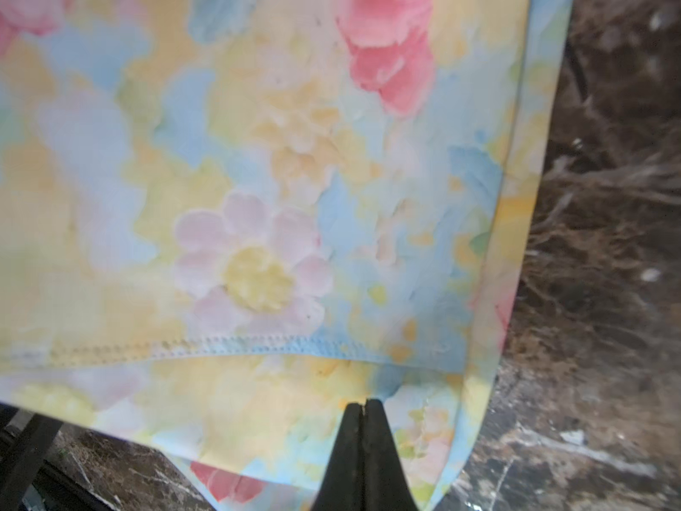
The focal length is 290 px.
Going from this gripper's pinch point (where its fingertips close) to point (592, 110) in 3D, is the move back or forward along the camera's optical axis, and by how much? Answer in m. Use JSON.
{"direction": "back", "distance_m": 0.020}

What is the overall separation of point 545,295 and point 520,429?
51 millimetres

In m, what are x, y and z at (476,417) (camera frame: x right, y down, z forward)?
(0.053, 0.059, 0.106)

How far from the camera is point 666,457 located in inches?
3.28

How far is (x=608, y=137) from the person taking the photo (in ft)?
0.242

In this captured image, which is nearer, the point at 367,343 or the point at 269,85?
the point at 269,85

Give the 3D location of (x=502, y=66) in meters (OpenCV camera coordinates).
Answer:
(0.047, -0.051, 0.077)

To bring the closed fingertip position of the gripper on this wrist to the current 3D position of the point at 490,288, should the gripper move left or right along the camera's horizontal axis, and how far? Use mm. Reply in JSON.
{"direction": "right", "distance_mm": 44}

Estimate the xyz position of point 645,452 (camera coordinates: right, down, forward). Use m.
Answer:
(0.101, 0.061, 0.086)

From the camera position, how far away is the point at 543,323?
91 millimetres

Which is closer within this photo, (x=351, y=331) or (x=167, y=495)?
(x=351, y=331)

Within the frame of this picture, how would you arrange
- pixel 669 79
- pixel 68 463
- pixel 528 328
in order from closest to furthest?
1. pixel 669 79
2. pixel 528 328
3. pixel 68 463

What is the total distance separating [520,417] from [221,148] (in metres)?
0.135

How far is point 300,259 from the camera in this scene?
0.327 ft

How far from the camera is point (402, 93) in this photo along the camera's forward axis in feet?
0.272

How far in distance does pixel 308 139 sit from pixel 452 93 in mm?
45

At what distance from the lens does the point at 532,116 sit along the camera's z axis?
0.260 feet

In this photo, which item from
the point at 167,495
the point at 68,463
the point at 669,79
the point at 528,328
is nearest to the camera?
the point at 669,79

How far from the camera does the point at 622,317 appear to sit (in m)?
0.081

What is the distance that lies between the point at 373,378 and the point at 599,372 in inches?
3.04

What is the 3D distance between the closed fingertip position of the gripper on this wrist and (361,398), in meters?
0.020

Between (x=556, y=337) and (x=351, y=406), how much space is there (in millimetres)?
72

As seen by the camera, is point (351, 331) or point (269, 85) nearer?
point (269, 85)

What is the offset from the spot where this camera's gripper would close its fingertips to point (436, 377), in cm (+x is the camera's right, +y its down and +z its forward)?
(3.0, -0.6, 1.3)

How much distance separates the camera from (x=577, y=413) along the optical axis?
92mm

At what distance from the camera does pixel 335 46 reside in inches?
3.24

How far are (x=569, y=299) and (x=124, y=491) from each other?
14.12 inches
